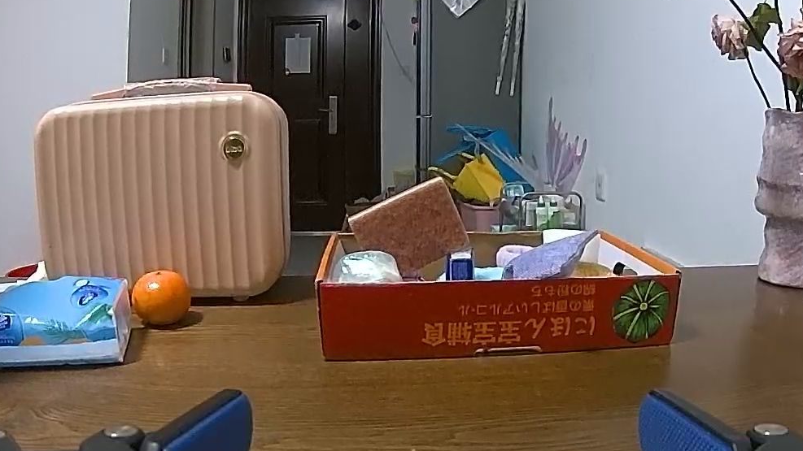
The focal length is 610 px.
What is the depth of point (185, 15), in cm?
348.2
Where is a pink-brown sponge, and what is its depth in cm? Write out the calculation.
Position in the image: (416, 224)
Edges: (393, 196), (426, 265)
Apparent span = √((426 - 393)² + (265 - 196)²) = 76 px
Real span ≈ 7.2 cm
Distance from the camera = focal length · real span / apparent span = 610 · 7.2 / 76 = 57.8 cm
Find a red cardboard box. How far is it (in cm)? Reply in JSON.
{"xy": [412, 319], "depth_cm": 50.7}
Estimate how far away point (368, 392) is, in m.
0.454
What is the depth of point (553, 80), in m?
2.653
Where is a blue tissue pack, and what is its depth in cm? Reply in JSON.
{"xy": [64, 319], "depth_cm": 44.9}
